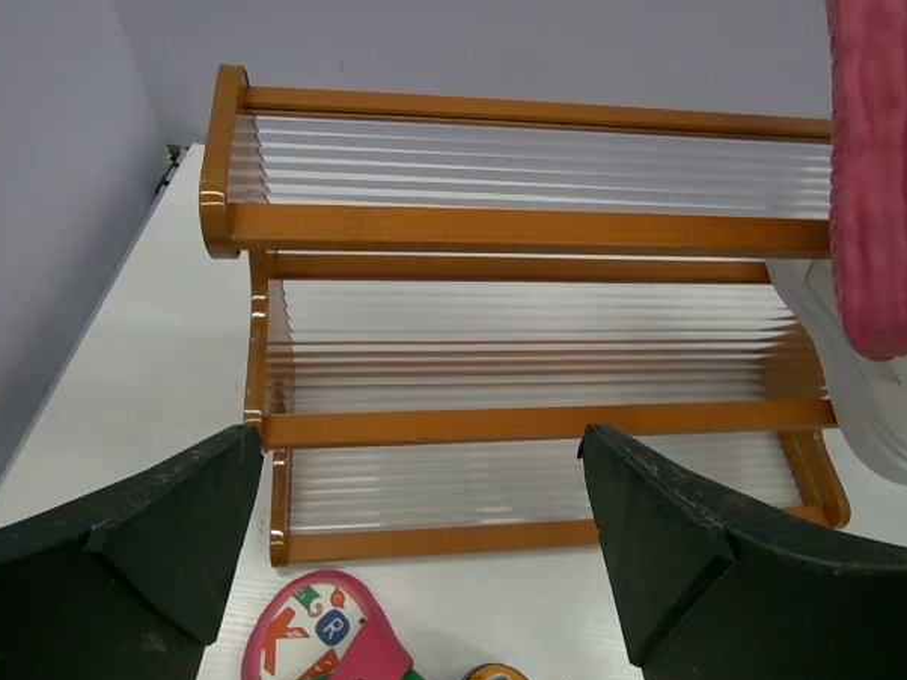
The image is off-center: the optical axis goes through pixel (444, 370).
(1) Using camera axes x right, y down, z forward, what displacement in meters would take the gripper's fingertips to the sole-up white shoe?
Solution: (0.279, 0.000, 0.218)
